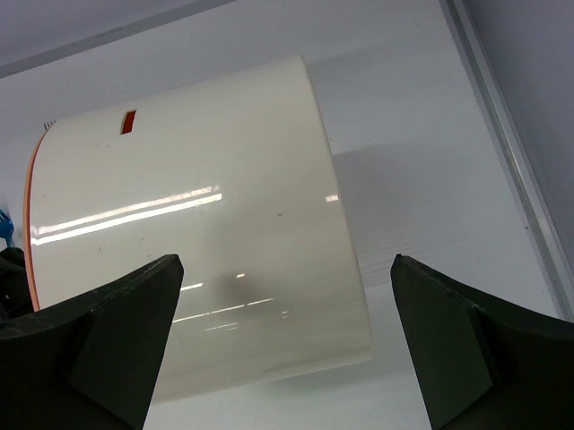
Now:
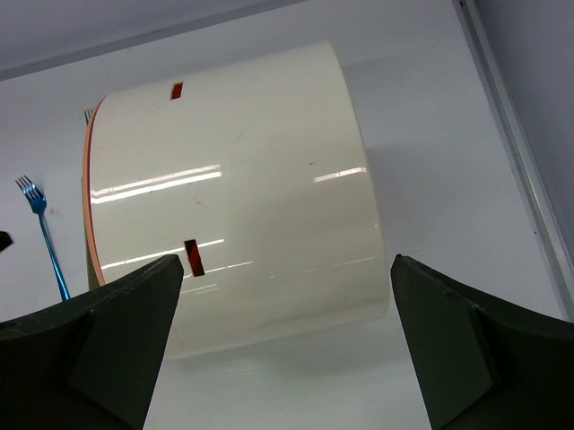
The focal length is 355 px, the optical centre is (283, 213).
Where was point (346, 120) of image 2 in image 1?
[315, 142]
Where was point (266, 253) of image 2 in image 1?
[234, 297]
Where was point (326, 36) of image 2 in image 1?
[300, 27]
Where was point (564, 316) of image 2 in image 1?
[560, 315]
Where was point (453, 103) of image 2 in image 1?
[437, 94]
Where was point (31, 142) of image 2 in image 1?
out of view
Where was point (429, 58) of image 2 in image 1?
[410, 46]
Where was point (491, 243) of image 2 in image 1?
[482, 241]
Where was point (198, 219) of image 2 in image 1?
hidden
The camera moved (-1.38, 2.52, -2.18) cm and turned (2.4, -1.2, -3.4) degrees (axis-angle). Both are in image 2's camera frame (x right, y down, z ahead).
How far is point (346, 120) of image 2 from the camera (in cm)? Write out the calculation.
Same point in image 1: (315, 142)
Lens distortion: small
With the camera's turn undone = (315, 142) rotated by (-2.4, 1.2, 3.4) degrees = (326, 159)
Shift in y = 159 - 120 = 39 px
Pixels from centre = 159 - 213 = -54 px
Depth = (focal length * move down - pixels from centre * move ahead) / shift = (355 * 2.52 - (-54) * (-2.18)) / 39 = (894.6 - 117.72) / 39 = 776.88 / 39 = 19.9 cm
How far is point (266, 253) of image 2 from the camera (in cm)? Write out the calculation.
Same point in image 1: (234, 297)
Lens distortion: small
With the camera's turn undone = (234, 297) rotated by (-2.4, 1.2, 3.4) degrees = (236, 310)
Shift in y = 310 - 253 = 57 px
Pixels from centre = 310 - 213 = 97 px
Depth = (focal length * move down - pixels from centre * move ahead) / shift = (355 * 2.52 - 97 * (-2.18)) / 57 = (894.6 - (-211.46)) / 57 = 1106.06 / 57 = 19.4 cm
